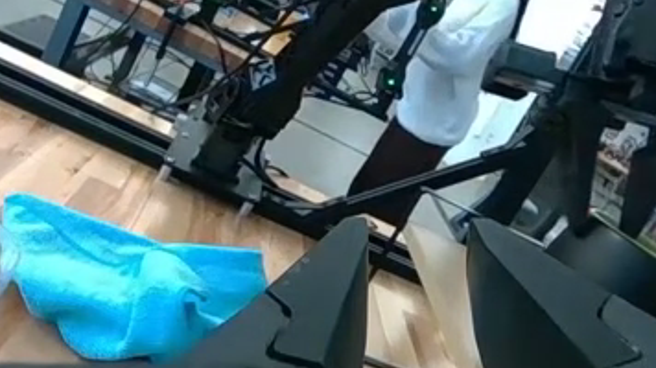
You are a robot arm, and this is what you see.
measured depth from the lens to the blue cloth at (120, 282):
0.474m.
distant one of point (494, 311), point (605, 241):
Point (605, 241).
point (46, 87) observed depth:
0.779m.
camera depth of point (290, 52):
0.683m.
